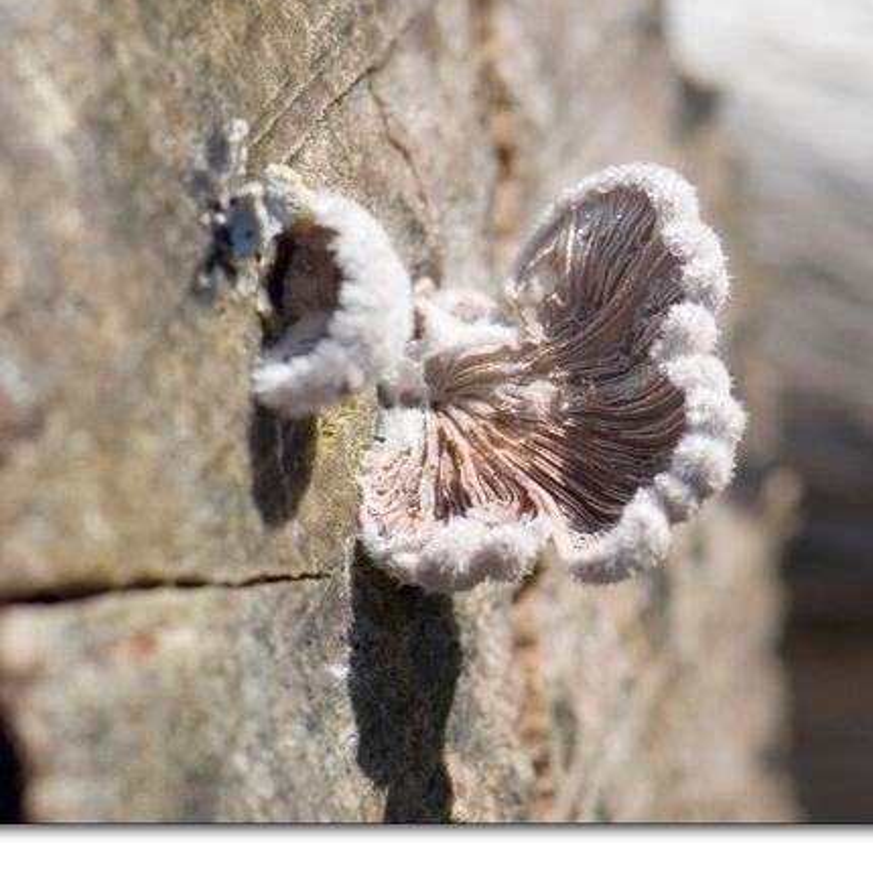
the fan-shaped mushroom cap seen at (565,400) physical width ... 2.1 centimeters.
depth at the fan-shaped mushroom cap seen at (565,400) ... 10.3 centimeters.
